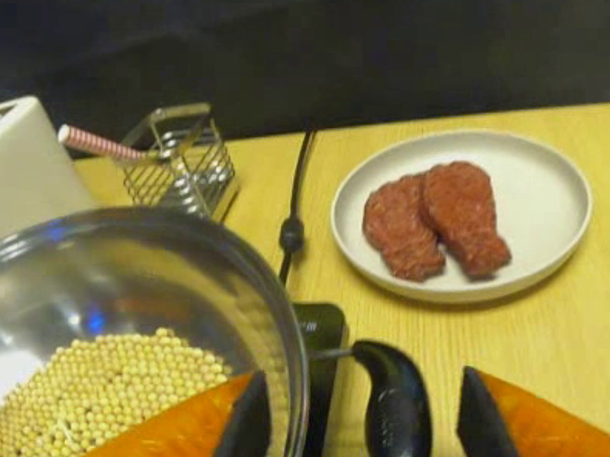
how far past the spot at pixel x=53, y=331 is the spot at pixel x=232, y=99, depth-wise
Report lengths in inches.
roughly 13.0 in

From the camera, how far is the pot located at x=85, y=303? Report lengths in inches.
roughly 11.0 in

Is the spot at pixel x=521, y=50 at less than 39 in from the camera? (Y/N)
Y

Find the depth of the spot at pixel x=411, y=349. Report lengths in inches.
roughly 12.6 in

Is the gap between the camera and the spot at pixel x=355, y=402 smaller than 5.6 in? (Y/N)
N

How much distance separates the camera from the spot at pixel x=237, y=456? Report lengths in inches.
roughly 4.4 in

What's the camera depth reading for the spot at pixel x=385, y=31? Report lengths in inches.
roughly 19.9 in

distance the pot located at x=85, y=303 and the spot at pixel x=385, y=31
Report lengths in inches.
roughly 17.2 in

